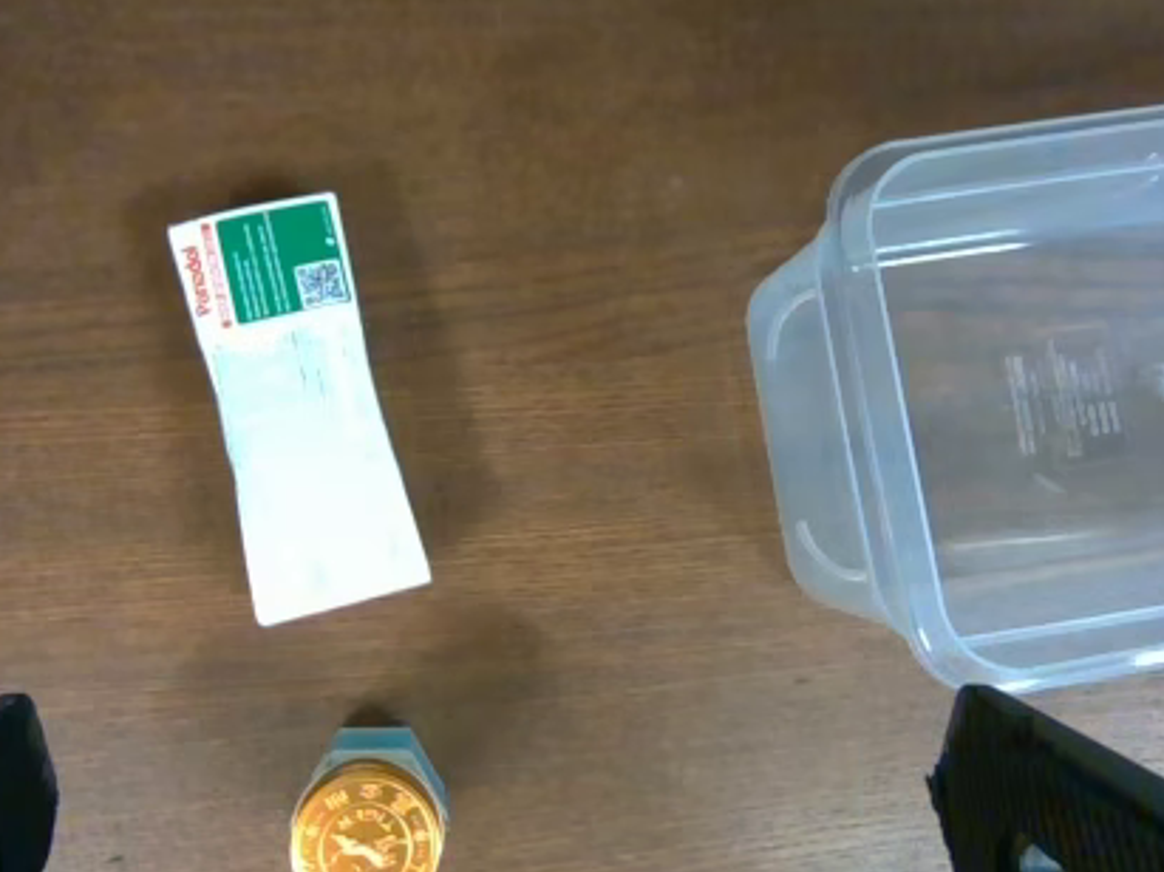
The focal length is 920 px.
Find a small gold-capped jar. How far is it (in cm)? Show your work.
Position in the image: (366, 850)
Edges: (293, 823), (446, 823)
Size in pixels = 446 - 293 = 153 px
True size: about 3.9 cm
Depth = focal length * true size / size in pixels = 920 * 3.9 / 153 = 23.5 cm
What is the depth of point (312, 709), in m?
0.287
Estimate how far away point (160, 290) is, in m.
0.297
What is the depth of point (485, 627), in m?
0.295
